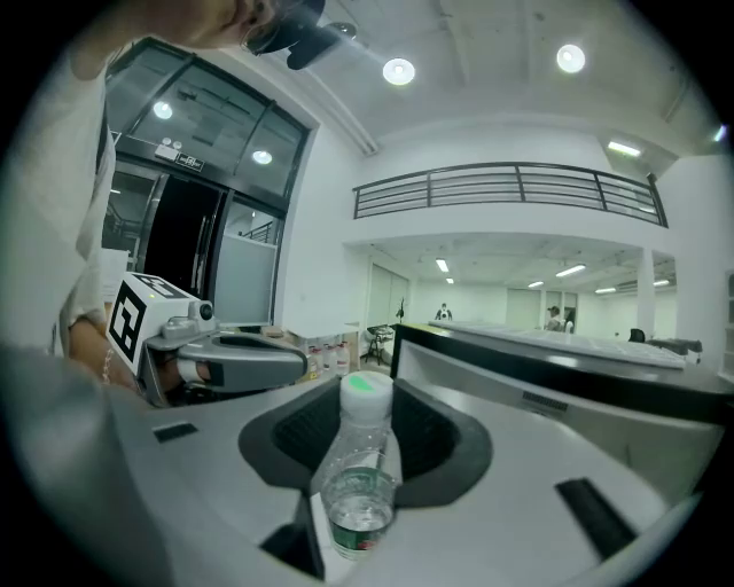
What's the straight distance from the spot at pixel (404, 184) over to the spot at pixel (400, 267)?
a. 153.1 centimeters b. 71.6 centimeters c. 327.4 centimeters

c.

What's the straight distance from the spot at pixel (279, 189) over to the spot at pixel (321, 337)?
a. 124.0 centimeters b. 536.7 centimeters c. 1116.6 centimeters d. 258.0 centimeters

d.

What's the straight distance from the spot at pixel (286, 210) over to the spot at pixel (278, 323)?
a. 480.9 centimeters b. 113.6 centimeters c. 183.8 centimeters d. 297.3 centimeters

c.

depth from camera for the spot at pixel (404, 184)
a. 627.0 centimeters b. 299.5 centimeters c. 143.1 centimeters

b.

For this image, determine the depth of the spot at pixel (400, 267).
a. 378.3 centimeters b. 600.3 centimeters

b.

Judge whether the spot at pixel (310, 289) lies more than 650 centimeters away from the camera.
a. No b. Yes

a.

